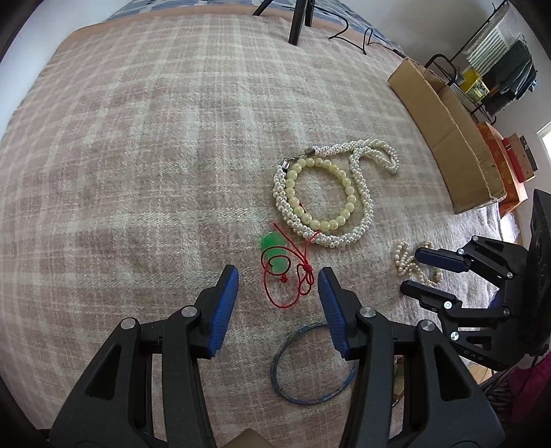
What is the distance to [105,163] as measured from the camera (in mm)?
123

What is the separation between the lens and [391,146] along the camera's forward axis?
0.210 metres

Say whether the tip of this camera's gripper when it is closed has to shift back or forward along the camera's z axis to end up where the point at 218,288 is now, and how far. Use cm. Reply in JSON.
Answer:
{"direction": "back", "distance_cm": 3.4}

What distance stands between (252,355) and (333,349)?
0.191 feet

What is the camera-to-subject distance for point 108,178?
0.396ft

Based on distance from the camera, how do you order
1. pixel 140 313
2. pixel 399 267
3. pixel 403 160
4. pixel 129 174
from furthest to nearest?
pixel 403 160 → pixel 399 267 → pixel 129 174 → pixel 140 313

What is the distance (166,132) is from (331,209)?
0.146 m

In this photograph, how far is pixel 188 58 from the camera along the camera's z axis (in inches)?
7.16

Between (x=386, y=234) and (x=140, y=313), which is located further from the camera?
(x=386, y=234)

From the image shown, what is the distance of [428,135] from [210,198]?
0.303m

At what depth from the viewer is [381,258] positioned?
159mm

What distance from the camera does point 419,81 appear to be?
0.696 ft

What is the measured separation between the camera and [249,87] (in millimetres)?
183

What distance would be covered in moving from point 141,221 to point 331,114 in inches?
7.81

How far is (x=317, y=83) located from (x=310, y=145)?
0.107 metres

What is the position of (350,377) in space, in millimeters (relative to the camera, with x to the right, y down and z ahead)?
(58, 124, 123)

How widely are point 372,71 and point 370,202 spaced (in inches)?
11.29

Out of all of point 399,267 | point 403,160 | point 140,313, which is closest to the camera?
point 140,313

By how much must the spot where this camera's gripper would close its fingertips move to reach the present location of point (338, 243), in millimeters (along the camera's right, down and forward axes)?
(45, -16, 17)

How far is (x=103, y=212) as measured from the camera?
0.113 m

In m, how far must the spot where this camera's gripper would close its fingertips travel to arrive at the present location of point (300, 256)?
0.022

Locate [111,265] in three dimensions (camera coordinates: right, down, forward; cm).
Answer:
(-10.9, 3.2, 10.6)

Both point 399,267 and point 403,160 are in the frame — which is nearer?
point 399,267

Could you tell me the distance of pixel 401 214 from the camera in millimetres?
181

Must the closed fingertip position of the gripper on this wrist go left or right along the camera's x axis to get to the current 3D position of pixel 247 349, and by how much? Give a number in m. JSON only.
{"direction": "left", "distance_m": 0.018}

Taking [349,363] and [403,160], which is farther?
[403,160]

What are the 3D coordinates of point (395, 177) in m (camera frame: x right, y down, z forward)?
(0.125, -0.042, 0.195)
